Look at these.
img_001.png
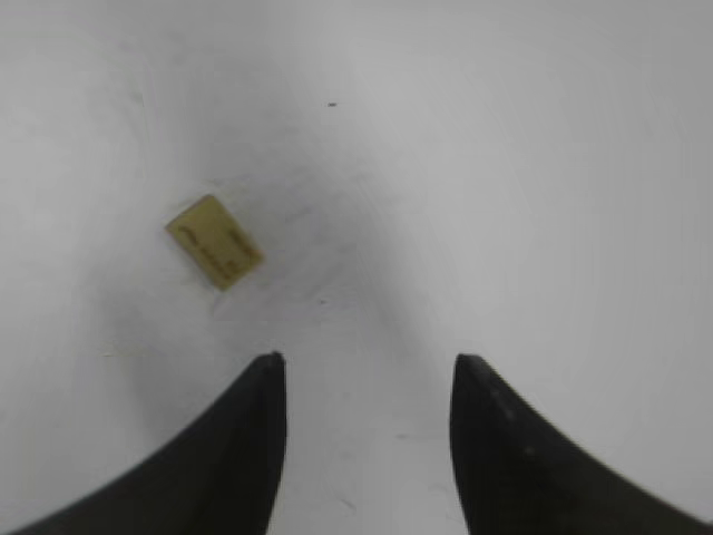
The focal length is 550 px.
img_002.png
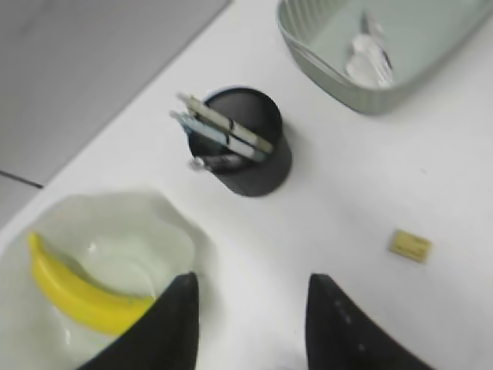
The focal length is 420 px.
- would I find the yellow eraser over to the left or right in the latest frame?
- Right
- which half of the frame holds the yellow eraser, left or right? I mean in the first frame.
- Left
